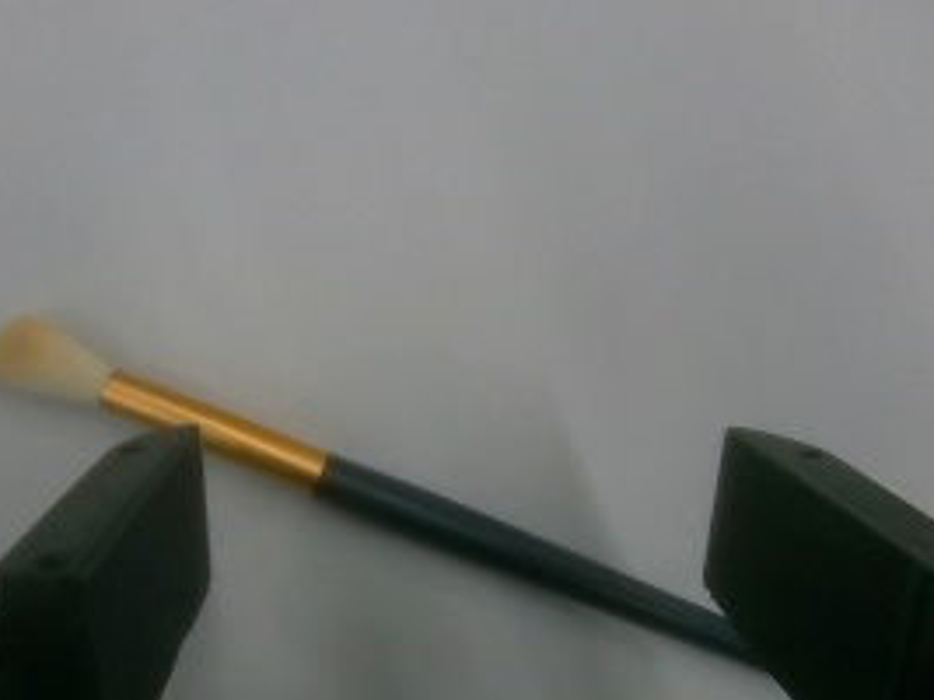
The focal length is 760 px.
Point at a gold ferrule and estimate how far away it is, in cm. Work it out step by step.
Position in the image: (134, 397)
Edges: (107, 386), (319, 469)
Size in pixels = sqrt((319 - 107)^2 + (469 - 386)^2) = 228 px
Physical size ≈ 3.6 cm
Distance = focal length * physical size / size in pixels = 760 * 3.6 / 228 = 12.0 cm
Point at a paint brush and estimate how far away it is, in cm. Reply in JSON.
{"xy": [40, 362], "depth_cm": 11.9}
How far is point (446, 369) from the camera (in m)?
0.13
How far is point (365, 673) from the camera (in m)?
0.12
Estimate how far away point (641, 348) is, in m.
0.14
